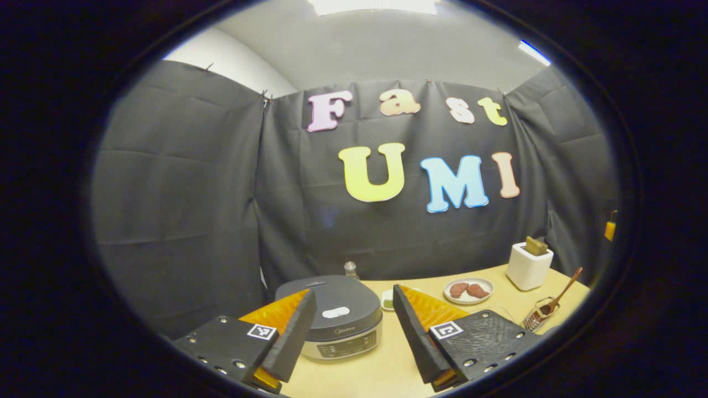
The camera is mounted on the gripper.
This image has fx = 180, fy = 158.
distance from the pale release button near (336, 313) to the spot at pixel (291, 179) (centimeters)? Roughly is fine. 86 cm
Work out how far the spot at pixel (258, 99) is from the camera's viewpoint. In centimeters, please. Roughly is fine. 104 cm
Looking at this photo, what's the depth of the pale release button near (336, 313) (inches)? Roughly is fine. 11 in
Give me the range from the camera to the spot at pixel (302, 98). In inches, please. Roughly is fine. 43 in
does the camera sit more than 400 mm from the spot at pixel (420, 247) yes
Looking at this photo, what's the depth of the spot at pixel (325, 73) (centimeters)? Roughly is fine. 210 cm
